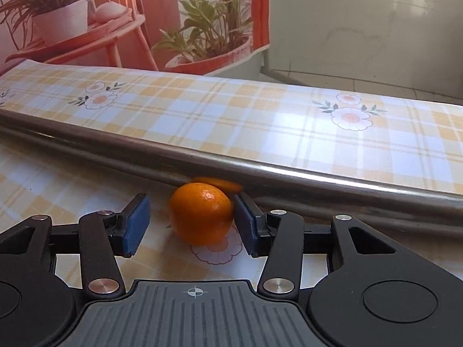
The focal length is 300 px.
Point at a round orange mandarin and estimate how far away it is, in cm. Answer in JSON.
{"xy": [202, 219], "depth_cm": 15.3}
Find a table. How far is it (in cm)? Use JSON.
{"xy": [285, 130], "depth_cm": 24.2}
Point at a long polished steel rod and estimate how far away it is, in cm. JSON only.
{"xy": [166, 158], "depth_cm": 19.6}
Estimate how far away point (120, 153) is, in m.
0.214
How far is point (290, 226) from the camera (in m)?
0.087
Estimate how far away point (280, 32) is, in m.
1.156
